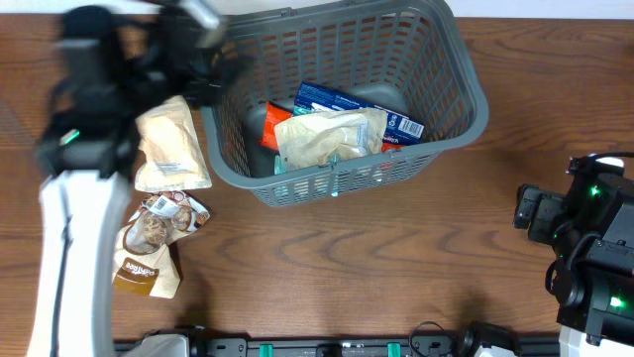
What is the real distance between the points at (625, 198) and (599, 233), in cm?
4.6
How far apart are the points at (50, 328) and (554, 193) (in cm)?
59.3
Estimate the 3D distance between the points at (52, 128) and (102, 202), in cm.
9.1
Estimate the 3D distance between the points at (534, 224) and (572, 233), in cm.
7.8
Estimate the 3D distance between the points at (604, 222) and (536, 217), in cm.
13.8
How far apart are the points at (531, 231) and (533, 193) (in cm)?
5.1
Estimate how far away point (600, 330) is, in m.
0.420
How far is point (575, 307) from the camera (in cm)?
44.2
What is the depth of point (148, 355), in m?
0.552
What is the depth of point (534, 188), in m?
0.608
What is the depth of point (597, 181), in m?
0.475
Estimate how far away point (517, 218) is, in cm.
63.6
